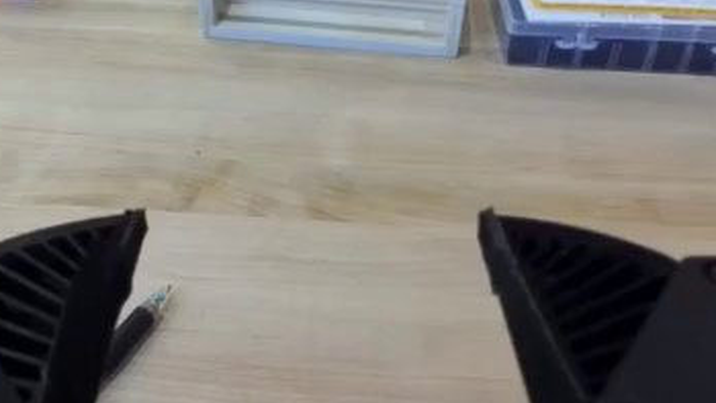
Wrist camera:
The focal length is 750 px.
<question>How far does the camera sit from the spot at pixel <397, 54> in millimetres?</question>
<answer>526 mm</answer>
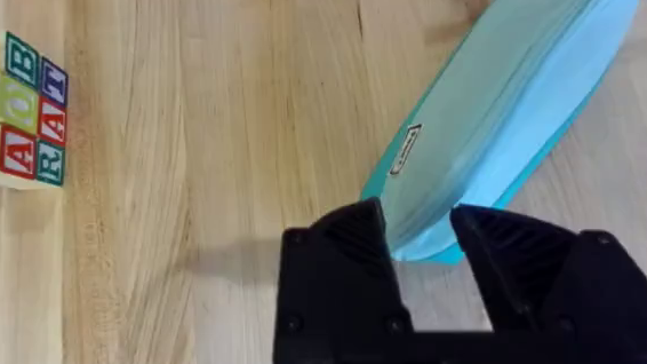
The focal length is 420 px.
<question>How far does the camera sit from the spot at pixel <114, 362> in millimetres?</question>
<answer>273 mm</answer>
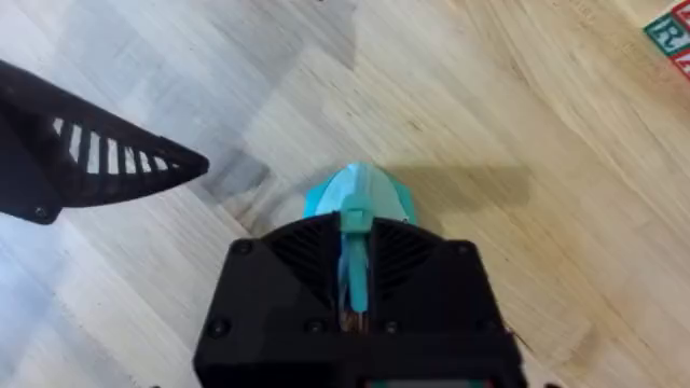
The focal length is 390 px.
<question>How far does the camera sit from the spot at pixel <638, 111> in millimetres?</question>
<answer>297 mm</answer>
